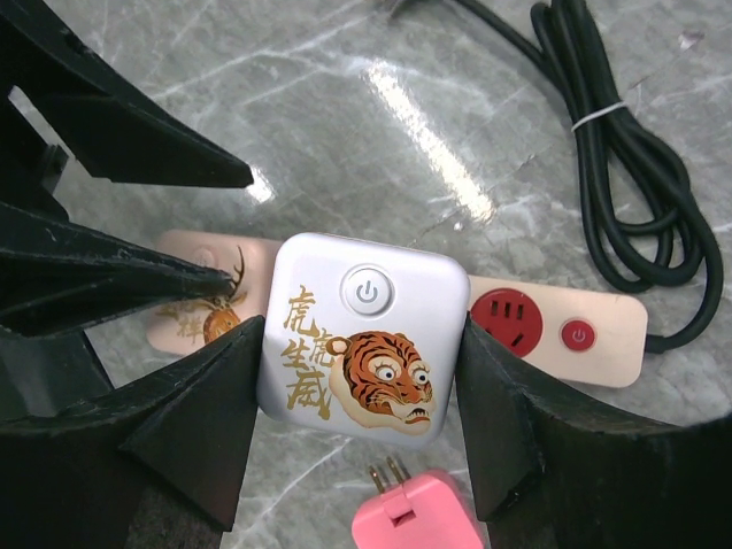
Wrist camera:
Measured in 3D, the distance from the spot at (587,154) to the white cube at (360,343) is 0.18 m.
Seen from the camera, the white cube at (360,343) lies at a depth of 0.13 m.
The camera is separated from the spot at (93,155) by 0.20 m.
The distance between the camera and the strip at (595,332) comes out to 0.22 m.
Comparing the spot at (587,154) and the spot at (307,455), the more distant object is the spot at (307,455).
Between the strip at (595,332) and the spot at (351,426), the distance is 0.15 m.
